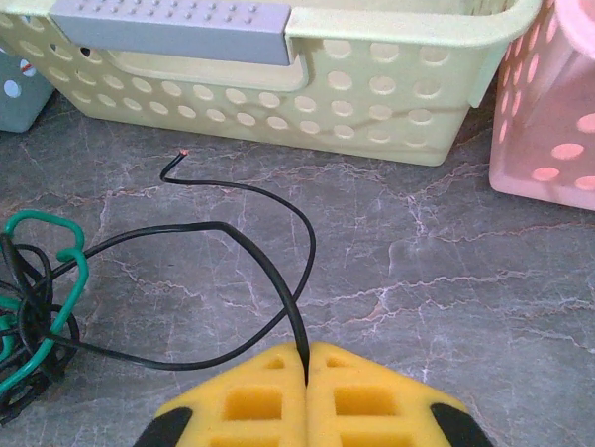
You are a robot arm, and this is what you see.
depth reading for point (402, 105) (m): 0.134
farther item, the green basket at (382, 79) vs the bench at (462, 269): bench
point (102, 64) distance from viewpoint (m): 0.155
